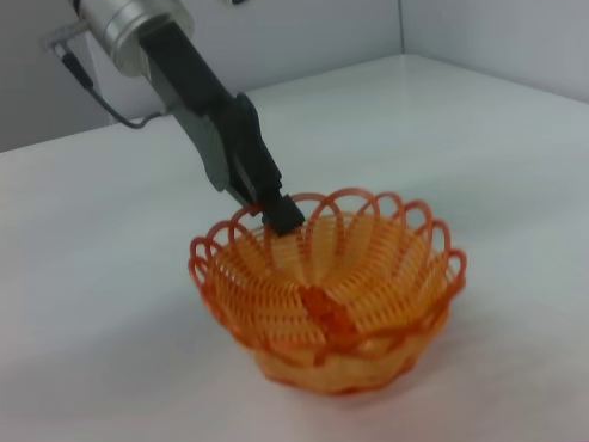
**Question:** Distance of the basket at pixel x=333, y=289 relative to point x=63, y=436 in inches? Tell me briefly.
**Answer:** 6.2 in

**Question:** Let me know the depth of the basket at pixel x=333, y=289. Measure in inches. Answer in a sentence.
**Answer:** The camera is 16.0 in from the basket at pixel x=333, y=289.

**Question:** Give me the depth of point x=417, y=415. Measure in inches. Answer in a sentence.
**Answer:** The depth is 13.0 in.

